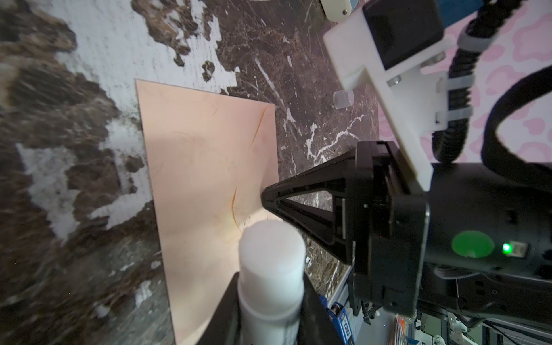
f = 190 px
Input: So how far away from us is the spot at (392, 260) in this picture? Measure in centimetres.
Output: 9.0
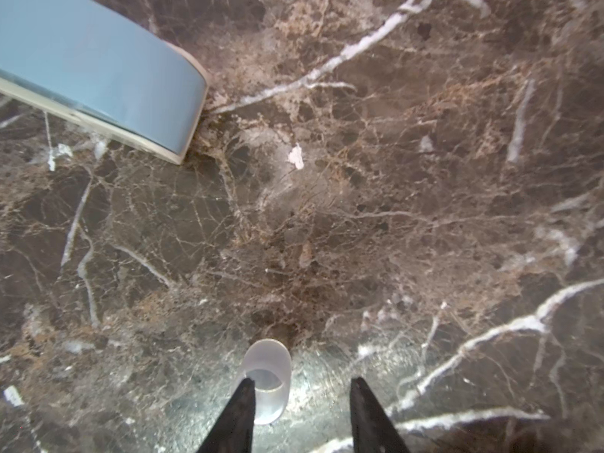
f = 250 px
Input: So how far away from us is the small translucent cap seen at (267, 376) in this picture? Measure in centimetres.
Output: 10.8
